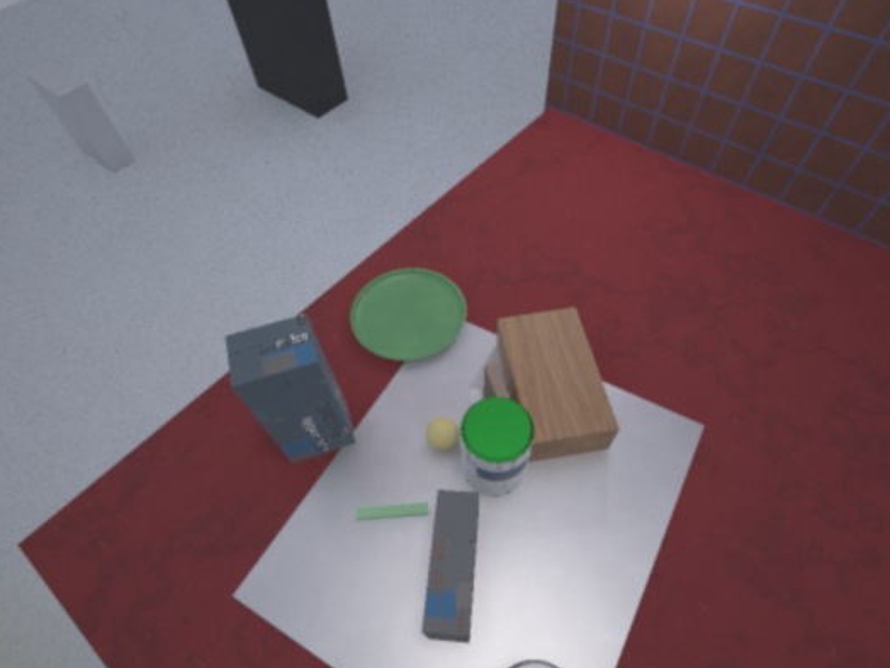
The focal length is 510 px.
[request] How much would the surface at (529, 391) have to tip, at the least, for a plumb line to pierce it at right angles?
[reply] 1 deg
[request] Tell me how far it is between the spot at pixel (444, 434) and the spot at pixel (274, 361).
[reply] 8.2 in
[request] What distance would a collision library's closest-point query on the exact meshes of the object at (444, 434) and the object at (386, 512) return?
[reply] 2.4 in
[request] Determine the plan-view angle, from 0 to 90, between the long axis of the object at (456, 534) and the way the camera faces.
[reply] 10 deg
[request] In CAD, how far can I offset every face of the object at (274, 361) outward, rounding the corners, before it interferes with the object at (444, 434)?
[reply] 3.4 in
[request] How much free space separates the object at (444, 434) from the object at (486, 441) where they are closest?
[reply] 0.5 in
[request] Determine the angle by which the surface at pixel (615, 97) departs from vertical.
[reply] 0 deg
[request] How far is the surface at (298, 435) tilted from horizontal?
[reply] 90 deg
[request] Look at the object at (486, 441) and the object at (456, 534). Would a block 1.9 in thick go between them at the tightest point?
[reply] nope
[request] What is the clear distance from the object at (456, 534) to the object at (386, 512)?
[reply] 0.6 in
